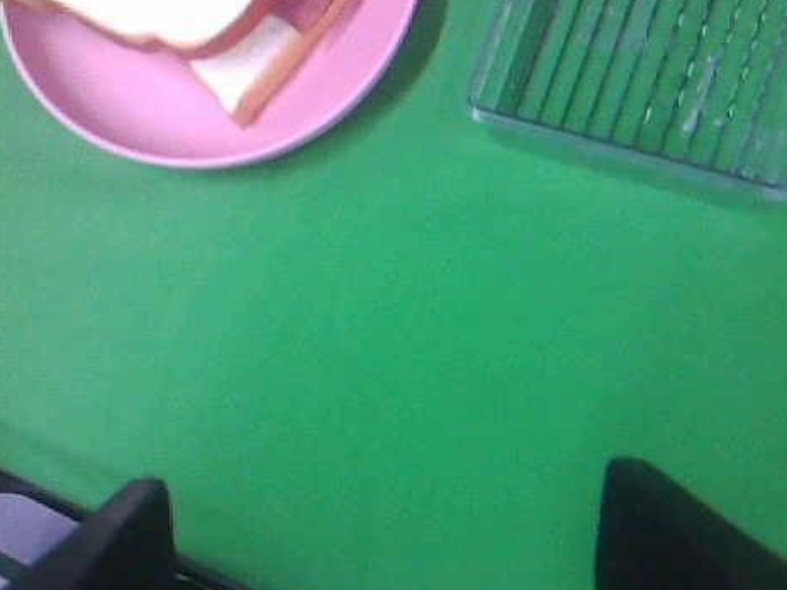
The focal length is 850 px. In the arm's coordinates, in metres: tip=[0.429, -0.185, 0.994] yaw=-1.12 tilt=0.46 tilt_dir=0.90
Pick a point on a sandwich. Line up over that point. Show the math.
Sandwich: at (241, 2)
Where the gripper would land: (478, 408)
Error right in the image ≈ -0.100 m
Error up in the image ≈ 0.174 m
Image right, in the arm's axes = (cos(yaw), sin(yaw)) = (cos(-1.12), sin(-1.12)) = (0.436, -0.900)
Image up, in the arm's axes = (-sin(yaw), cos(yaw)) = (0.900, 0.436)
Move = error right × image right + error up × image up = -0.100 × (0.436, -0.900) + 0.174 × (0.900, 0.436) = (0.113, 0.166) m
New position = tip + move = (0.429, -0.185) + (0.113, 0.166) = (0.542, -0.019) m
Length of the move = √(0.113² + 0.166²) = 0.201 m
Lined up before the move (within 0.02 m)? 0.201 ≥ 0.02, so no
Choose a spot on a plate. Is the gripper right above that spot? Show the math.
Plate: at (136, 102)
Where the gripper would land: (478, 408)
Error right in the image ≈ -0.166 m
Error up in the image ≈ 0.145 m
Image right, in the arm's axes = (cos(yaw), sin(yaw)) = (cos(-1.12), sin(-1.12)) = (0.436, -0.900)
Image up, in the arm's axes = (-sin(yaw), cos(yaw)) = (0.900, 0.436)
Move = error right × image right + error up × image up = -0.166 × (0.436, -0.900) + 0.145 × (0.900, 0.436) = (0.058, 0.213) m
New position = tip + move = (0.429, -0.185) + (0.058, 0.213) = (0.487, 0.028) m
Length of the move = √(0.058² + 0.213²) = 0.221 m
Lined up (within 0.02 m)? 0.221 ≥ 0.02, so no
